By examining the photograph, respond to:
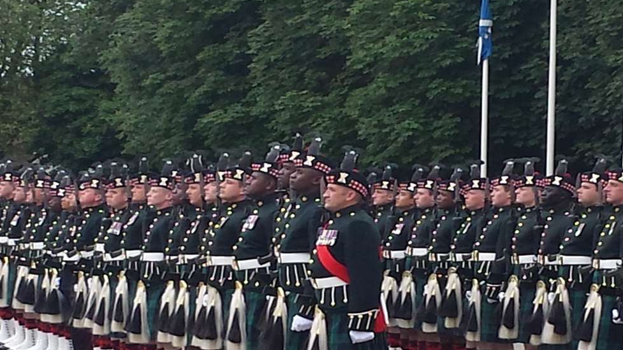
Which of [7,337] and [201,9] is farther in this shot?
[201,9]

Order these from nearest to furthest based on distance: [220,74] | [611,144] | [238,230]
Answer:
[238,230]
[611,144]
[220,74]

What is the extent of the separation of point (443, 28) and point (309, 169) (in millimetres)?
27140

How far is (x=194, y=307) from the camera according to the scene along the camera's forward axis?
45.7ft

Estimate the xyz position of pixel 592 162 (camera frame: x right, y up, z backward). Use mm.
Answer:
(5456, 236, -34971)

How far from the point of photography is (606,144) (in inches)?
1475

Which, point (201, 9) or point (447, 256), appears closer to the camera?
point (447, 256)

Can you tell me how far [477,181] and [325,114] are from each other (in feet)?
83.2

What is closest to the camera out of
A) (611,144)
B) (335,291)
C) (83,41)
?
(335,291)

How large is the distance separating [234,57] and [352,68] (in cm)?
650

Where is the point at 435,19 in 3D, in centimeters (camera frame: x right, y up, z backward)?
(270, 339, -3894)

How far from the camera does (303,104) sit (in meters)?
42.0

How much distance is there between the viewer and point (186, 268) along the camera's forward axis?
14283 millimetres

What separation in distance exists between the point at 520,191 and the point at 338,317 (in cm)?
436

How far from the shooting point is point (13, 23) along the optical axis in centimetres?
6372

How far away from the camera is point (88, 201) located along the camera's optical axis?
17.0m

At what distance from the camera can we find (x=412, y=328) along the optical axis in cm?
1636

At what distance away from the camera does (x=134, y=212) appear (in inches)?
617

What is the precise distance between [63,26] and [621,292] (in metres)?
52.6

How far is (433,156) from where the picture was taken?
3902cm

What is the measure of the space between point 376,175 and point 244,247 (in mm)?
5789

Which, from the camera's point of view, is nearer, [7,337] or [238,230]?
[238,230]

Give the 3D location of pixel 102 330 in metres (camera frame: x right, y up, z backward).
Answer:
(-1.85, -1.39, -15.65)
